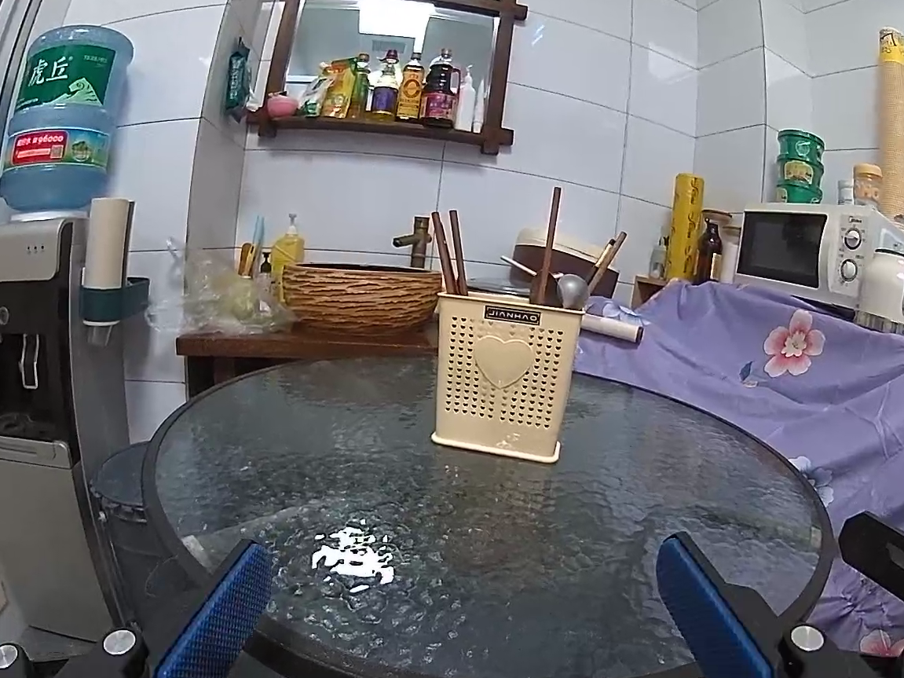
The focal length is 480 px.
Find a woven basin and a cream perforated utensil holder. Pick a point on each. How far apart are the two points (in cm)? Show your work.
Woven basin: at (329, 296), depth ≈ 97.2 cm
Cream perforated utensil holder: at (507, 353), depth ≈ 46.3 cm
Gap in the image plane ≈ 37.1 cm
Depth gap = 97.2 − 46.3 = 50.9 cm
Total distance = √(gap in the image plane² + depth gap²) = √(37.1² + 50.9²) = 63.0 cm
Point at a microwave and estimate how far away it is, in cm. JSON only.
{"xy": [813, 254], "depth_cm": 89.9}
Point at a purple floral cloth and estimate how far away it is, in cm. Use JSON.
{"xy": [869, 413], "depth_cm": 62.0}
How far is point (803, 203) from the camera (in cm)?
91.7
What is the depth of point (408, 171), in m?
1.305
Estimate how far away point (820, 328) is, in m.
0.807
